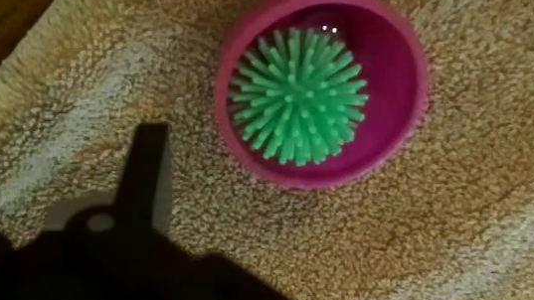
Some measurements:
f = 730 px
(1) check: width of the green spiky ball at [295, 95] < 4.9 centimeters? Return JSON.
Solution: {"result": true}
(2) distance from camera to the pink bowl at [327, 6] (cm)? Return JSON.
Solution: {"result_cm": 19.8}
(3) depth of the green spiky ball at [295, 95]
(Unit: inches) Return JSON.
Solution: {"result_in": 7.5}
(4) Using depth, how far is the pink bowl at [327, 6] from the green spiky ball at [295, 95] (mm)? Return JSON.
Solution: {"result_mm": 26}
